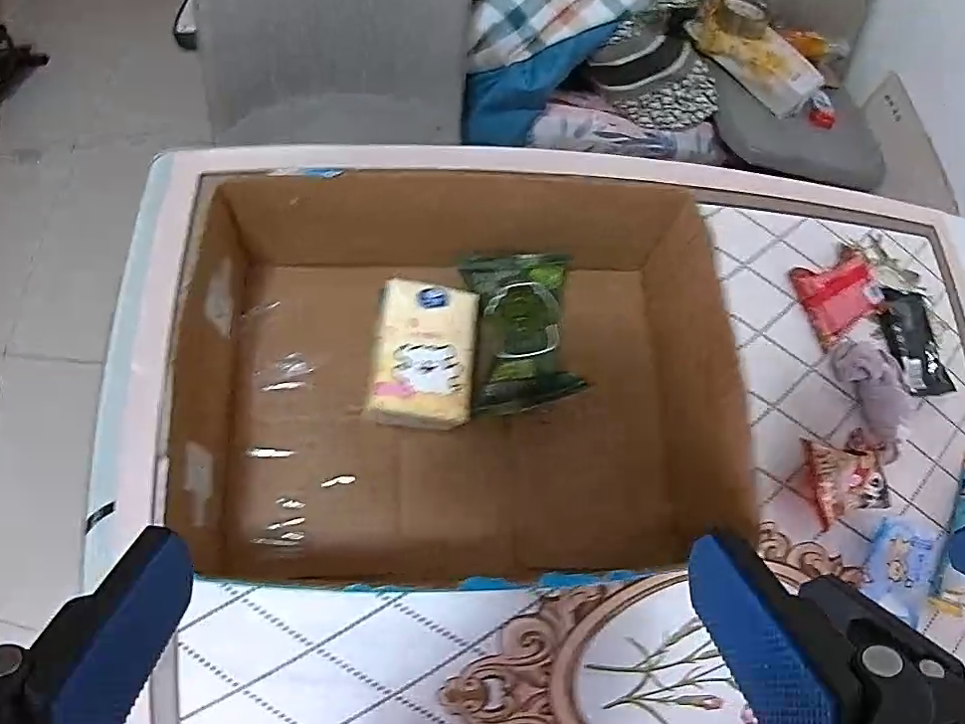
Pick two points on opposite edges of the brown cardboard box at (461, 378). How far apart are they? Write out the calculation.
Actual size ≈ 26.6 cm
Opposite edges: (461, 171), (461, 579)
Size in pixels = 579 - 171 = 408 px
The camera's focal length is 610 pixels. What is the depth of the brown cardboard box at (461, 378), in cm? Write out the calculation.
Distance = focal length * actual size / size in pixels = 610 * 26.6 / 408 = 39.8 cm
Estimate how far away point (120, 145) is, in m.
1.348
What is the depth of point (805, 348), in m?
0.472
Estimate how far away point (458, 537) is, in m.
0.392
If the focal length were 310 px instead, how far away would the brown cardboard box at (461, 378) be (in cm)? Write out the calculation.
Distance = focal length * actual size / size in pixels = 310 * 26.6 / 408 = 20.2 cm
